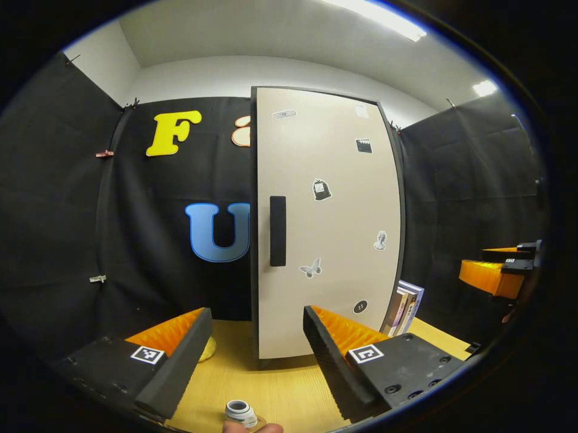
the spot at 289,153 to the black vertical handle at 277,231 dist (millimeters)	176
the spot at 248,103 to the tall cabinet at 330,228 dist (millimeters)	927
the spot at 133,305 to the spot at 159,270 dist (millimeters)	302
the spot at 370,213 to the spot at 145,120 dist (millimeters)	1125
depth to the black vertical handle at 277,231 (millimeters)	345
camera depth of the tall cabinet at 330,228 (millimeters)	378
nearer the camera, the spot at 259,163 or the spot at 159,270	spot at 259,163
